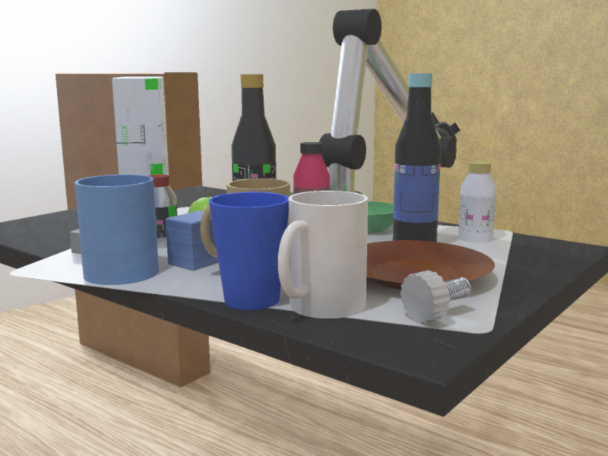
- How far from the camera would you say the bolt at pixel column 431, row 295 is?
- I'd estimate 0.608 metres.
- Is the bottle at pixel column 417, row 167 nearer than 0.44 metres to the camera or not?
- nope
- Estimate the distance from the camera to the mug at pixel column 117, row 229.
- The depth is 0.731 metres.
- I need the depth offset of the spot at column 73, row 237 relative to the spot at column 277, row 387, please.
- Depth difference is -1.386 metres.
